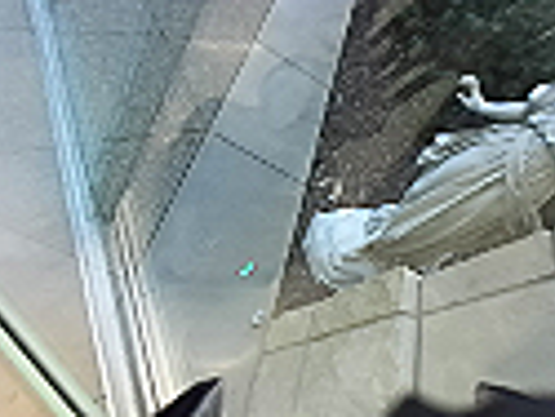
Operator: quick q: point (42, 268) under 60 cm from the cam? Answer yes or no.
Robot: No
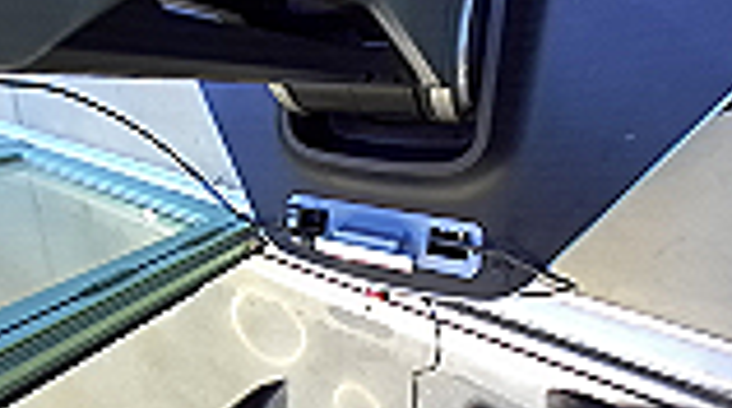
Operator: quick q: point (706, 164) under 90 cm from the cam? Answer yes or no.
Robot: Yes
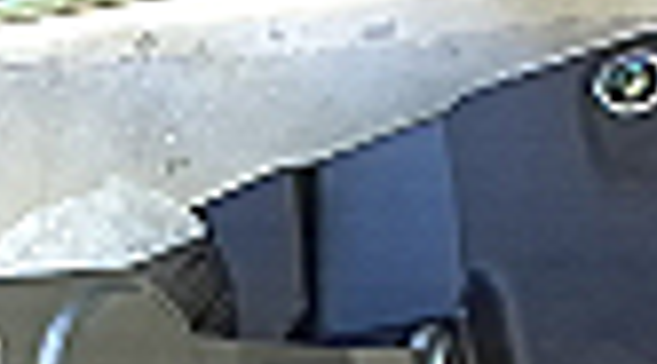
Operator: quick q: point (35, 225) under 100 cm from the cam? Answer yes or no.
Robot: Yes
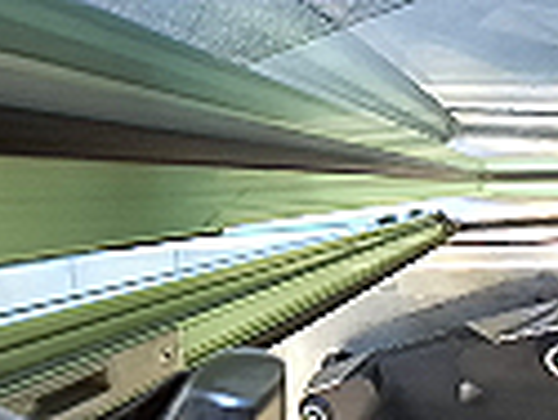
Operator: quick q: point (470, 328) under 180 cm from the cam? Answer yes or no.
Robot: Yes
